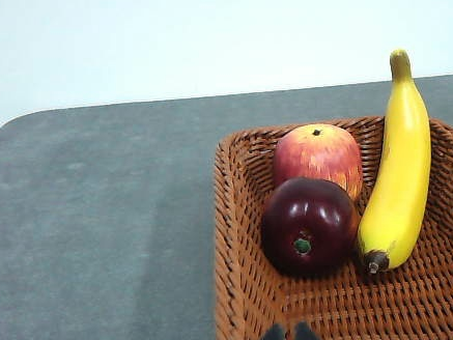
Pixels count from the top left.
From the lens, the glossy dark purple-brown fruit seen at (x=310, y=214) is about 11.3 in away.
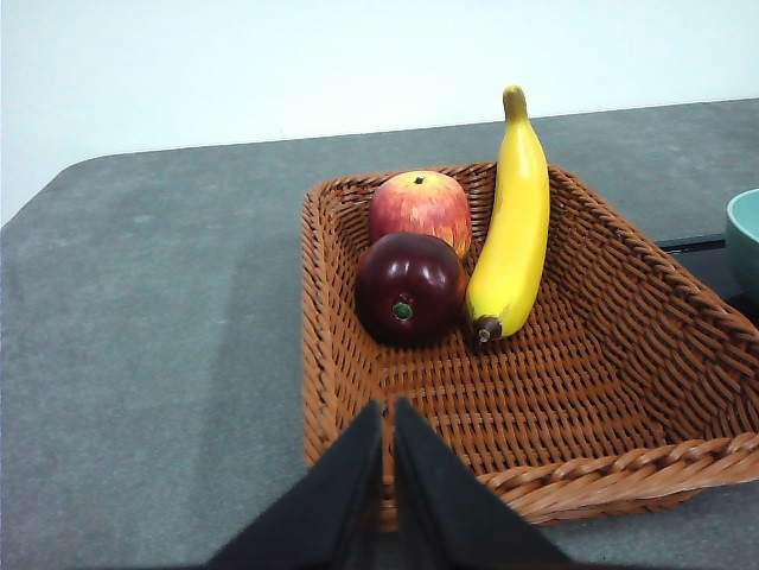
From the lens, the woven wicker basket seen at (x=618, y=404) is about 10.7 in away.
